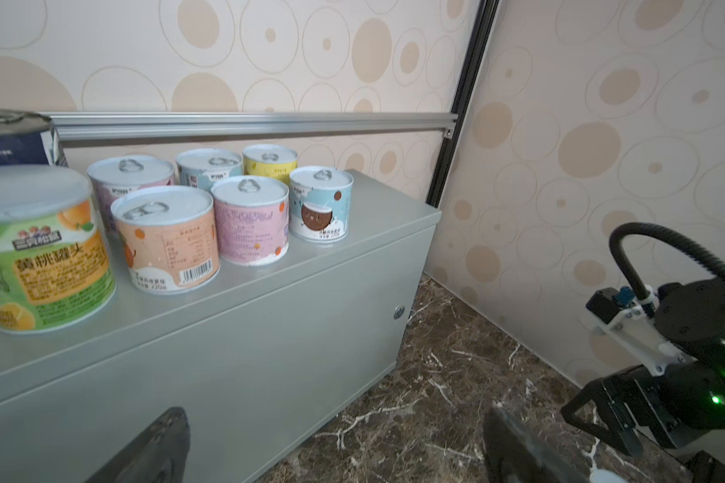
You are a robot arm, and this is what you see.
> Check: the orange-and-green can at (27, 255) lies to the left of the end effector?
yes
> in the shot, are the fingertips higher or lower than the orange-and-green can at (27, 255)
The fingertips are lower in the shot.
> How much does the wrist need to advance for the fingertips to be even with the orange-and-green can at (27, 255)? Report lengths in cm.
10.1 cm or so.
